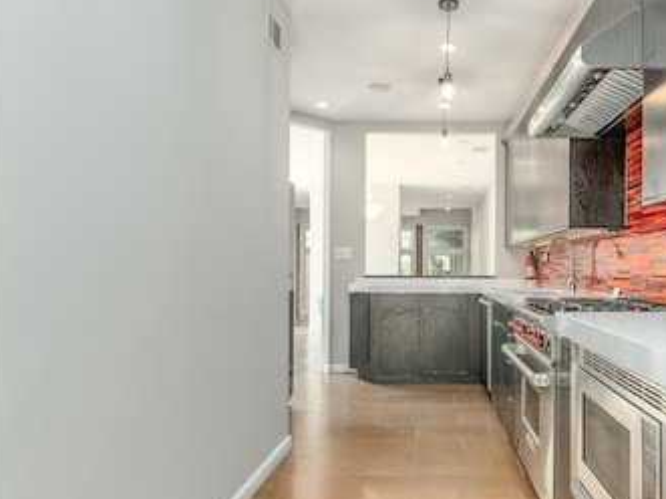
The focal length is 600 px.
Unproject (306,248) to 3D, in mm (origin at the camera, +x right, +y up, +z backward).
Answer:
(-471, 6, -13058)

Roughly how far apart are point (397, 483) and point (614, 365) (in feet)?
5.96

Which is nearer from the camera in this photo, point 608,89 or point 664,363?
point 664,363

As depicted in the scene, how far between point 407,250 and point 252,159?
1101cm

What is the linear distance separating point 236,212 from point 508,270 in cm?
401

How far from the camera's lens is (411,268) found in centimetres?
1304

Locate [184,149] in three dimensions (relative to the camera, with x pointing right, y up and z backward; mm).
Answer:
(-508, 351, -2273)

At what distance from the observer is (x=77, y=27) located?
165cm

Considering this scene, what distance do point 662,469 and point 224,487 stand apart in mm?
1947

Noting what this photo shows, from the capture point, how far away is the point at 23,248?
4.70 feet

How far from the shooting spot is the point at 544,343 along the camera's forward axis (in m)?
2.39

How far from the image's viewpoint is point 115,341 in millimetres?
1804

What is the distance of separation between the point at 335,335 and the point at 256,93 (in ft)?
12.1

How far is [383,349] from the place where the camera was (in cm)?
575

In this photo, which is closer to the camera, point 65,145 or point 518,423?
point 65,145

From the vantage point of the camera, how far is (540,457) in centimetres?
247

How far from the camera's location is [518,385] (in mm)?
3146

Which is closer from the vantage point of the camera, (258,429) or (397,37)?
(258,429)

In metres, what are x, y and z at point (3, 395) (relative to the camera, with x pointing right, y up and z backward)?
(-0.66, -0.30, -1.37)

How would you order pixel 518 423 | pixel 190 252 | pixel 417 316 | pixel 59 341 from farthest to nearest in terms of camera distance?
pixel 417 316 → pixel 518 423 → pixel 190 252 → pixel 59 341

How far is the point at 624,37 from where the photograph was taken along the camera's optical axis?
210cm

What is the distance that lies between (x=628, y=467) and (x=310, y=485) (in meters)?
1.99

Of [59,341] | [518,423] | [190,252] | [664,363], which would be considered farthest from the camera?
[518,423]
